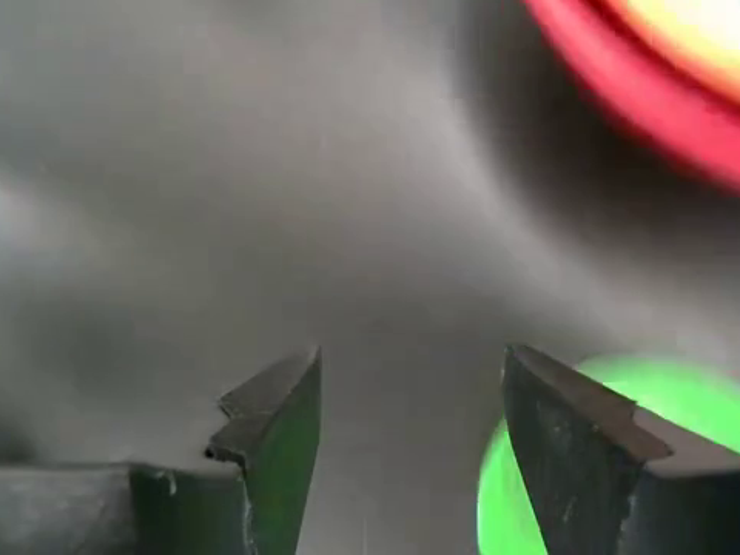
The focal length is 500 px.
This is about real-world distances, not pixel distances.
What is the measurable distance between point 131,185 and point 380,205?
0.161 metres

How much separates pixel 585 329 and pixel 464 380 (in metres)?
0.063

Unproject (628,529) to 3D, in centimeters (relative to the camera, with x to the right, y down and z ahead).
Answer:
(3.2, 3.1, 6.2)

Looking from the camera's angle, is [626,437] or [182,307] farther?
[182,307]

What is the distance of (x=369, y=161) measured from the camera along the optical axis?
273 millimetres

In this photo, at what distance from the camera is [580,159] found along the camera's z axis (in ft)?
0.813

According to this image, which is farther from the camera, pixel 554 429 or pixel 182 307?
pixel 182 307

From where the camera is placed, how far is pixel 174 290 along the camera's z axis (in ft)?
0.980

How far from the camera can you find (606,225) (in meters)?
0.243

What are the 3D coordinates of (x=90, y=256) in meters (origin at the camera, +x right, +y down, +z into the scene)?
(-0.180, -0.013, 0.315)

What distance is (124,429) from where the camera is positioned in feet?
0.992

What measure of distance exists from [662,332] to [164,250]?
0.274 m

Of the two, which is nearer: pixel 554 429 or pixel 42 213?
pixel 554 429

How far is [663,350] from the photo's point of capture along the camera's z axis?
23.5 centimetres

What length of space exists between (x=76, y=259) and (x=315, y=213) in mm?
166

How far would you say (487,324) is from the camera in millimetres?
254

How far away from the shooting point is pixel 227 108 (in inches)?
11.64

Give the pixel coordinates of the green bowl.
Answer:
(686,424)
